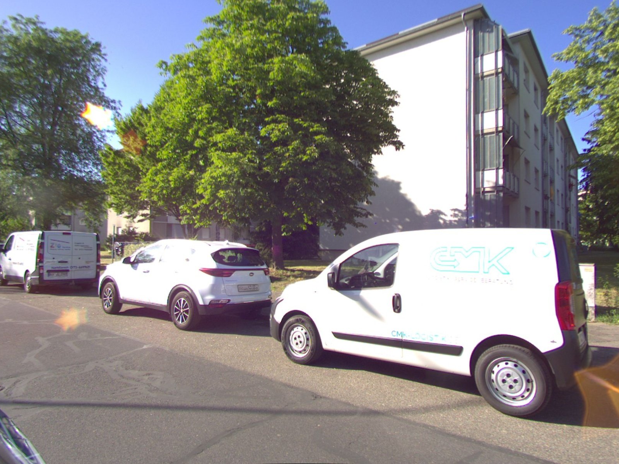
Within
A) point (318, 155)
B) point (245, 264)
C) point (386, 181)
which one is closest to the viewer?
point (245, 264)

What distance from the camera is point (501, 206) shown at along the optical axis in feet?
57.6

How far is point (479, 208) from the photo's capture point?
1817 cm

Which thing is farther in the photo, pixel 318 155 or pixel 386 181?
pixel 386 181

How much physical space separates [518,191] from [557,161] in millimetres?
18862

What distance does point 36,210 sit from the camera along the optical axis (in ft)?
97.0

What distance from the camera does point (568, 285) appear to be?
3.30m

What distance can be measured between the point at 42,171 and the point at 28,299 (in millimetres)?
24647

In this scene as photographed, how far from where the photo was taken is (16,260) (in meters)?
12.7

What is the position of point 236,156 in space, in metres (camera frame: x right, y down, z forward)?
(-2.06, -2.07, 10.83)

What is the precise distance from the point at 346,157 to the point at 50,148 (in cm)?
3167

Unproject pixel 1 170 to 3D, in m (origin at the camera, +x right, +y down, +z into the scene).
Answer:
(-24.98, -4.84, 31.12)

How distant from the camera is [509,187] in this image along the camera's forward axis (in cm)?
1843

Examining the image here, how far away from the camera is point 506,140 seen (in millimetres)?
19055

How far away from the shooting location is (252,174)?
12.4m

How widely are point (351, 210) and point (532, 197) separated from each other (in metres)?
14.7

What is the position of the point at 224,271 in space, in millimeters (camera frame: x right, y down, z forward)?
(-1520, 683, 6934)

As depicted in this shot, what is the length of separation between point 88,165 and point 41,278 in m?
27.5

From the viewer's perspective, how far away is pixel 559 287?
331cm

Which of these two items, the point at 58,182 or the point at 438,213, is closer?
the point at 438,213

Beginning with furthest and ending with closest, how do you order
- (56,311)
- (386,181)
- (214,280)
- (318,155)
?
(386,181)
(318,155)
(56,311)
(214,280)

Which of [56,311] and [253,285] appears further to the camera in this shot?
[56,311]

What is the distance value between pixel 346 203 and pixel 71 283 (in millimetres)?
9573
